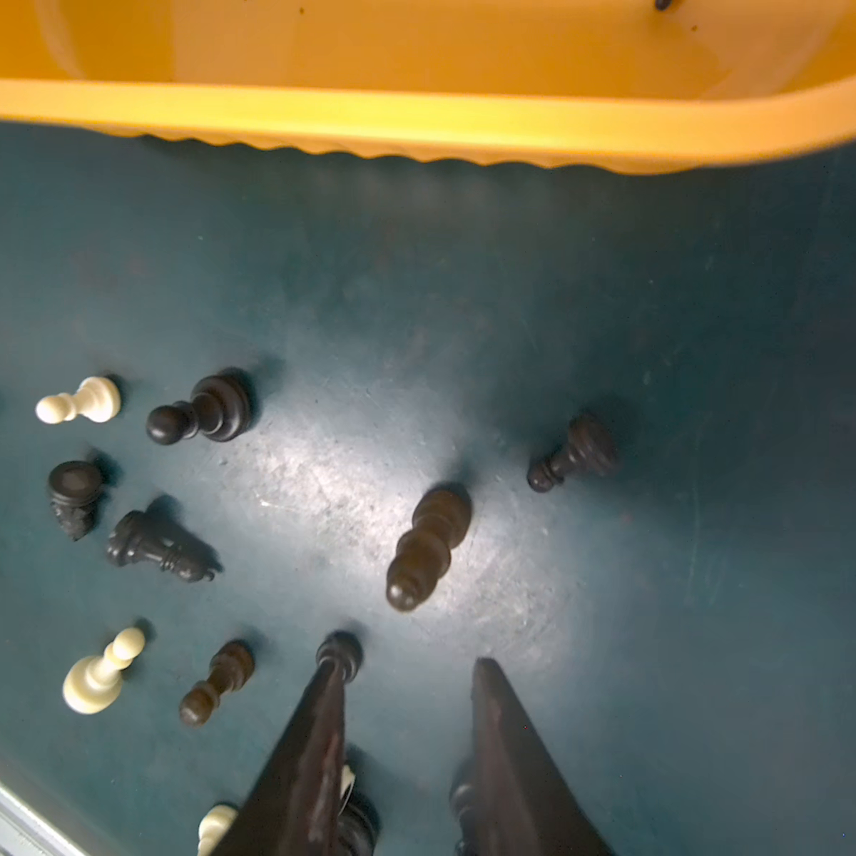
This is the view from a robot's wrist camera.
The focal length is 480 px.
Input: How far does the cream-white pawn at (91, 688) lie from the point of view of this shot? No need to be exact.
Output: ~197mm
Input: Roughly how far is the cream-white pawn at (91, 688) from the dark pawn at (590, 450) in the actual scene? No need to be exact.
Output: ~212mm
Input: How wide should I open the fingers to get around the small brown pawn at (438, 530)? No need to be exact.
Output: ~14mm
